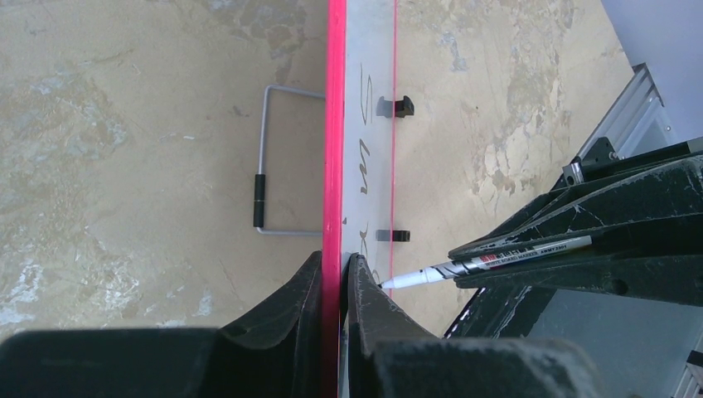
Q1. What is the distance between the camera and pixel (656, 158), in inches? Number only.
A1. 6.8

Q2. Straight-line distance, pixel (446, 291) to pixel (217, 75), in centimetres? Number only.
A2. 37.2

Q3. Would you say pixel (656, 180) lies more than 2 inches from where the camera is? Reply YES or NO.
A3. YES

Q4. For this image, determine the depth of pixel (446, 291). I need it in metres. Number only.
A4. 0.469

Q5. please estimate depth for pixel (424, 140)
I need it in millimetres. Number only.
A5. 455

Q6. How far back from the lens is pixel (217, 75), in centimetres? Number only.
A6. 34.7

